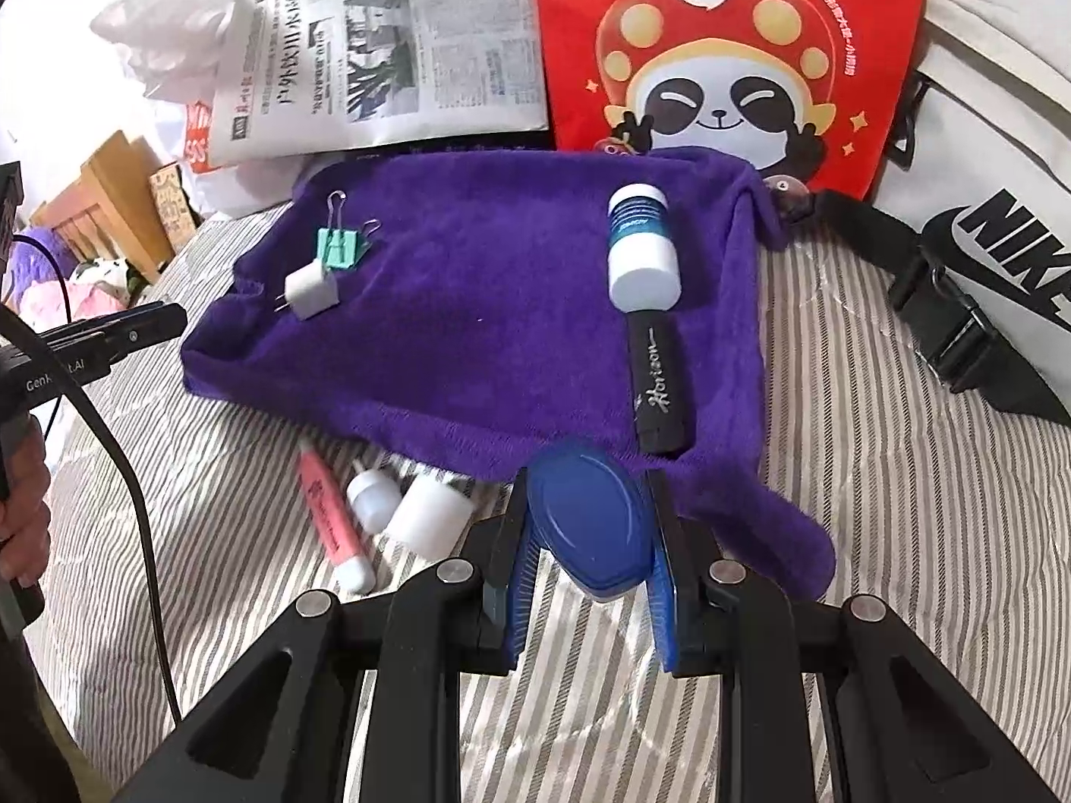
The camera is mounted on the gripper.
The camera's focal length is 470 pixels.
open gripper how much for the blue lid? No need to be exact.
23 millimetres

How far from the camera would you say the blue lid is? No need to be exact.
94 millimetres

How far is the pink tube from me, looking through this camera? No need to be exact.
190 millimetres

